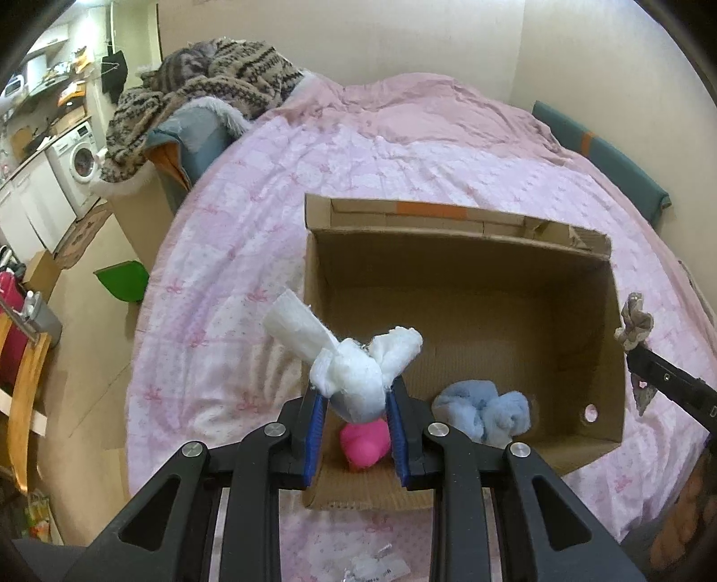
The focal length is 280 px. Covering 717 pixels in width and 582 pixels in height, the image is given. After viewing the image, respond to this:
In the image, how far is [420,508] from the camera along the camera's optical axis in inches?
5.32

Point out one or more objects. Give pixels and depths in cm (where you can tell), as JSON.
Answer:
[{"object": "patterned knit blanket", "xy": [211, 72]}, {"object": "open cardboard box", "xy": [466, 251], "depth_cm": 19.9}, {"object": "scrunchie", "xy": [634, 320]}, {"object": "white fluffy toy", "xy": [350, 376], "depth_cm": 10.1}, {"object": "pink soft ball", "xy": [363, 443], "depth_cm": 20.6}, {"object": "small packet", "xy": [377, 567]}]

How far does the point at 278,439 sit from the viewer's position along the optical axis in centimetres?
7.5

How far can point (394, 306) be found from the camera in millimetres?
274

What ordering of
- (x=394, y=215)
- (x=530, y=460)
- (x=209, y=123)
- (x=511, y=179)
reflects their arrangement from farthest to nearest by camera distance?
(x=511, y=179)
(x=209, y=123)
(x=394, y=215)
(x=530, y=460)

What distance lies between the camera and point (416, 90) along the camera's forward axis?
102.4 centimetres

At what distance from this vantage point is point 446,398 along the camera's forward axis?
22.4 centimetres

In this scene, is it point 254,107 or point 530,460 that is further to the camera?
point 254,107

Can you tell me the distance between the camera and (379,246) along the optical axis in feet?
0.653

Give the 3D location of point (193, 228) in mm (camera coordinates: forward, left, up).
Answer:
(325, 223, 105)

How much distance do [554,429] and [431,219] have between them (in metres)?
0.308

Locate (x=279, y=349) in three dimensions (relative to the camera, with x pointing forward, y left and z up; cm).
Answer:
(28.7, 8.2, -4.8)

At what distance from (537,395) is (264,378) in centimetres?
29.9

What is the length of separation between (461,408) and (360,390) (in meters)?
0.138

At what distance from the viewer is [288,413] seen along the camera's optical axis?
0.091 metres

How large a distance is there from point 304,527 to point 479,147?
1.085 meters

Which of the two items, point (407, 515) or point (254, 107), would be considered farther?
point (254, 107)

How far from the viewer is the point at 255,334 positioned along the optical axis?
0.961 feet
